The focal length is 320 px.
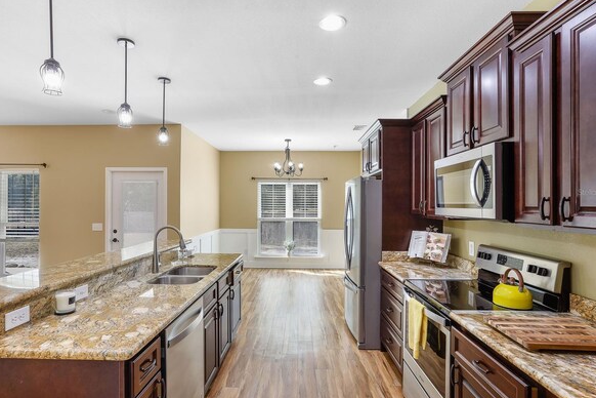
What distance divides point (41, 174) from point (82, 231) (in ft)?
3.54

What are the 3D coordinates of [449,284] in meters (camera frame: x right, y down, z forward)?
(1.11, 0.63, 2.45)

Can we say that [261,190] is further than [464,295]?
Yes

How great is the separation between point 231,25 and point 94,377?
2.10m

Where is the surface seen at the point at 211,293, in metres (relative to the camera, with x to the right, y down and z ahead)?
(-0.68, 0.74, 2.53)

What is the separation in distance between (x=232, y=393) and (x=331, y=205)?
16.8 feet

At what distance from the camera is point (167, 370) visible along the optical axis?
165 centimetres

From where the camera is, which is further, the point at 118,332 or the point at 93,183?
the point at 93,183

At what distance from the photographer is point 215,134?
5610mm

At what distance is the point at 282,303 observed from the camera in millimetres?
4848

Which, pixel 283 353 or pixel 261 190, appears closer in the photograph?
pixel 283 353

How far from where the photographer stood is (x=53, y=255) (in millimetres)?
4869

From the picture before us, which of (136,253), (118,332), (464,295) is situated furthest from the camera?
(136,253)

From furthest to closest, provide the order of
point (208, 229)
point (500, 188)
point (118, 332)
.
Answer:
point (208, 229)
point (500, 188)
point (118, 332)

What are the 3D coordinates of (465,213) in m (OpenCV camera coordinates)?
(1.06, 0.09, 2.10)

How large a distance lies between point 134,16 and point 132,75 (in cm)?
106

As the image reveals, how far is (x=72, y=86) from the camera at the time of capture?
10.6 ft

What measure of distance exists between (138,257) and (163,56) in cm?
166

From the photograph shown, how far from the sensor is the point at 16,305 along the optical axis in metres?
1.50

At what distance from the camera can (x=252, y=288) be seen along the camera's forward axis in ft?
18.3

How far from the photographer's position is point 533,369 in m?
1.23

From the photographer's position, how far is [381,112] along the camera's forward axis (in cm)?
426

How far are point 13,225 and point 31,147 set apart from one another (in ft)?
4.08
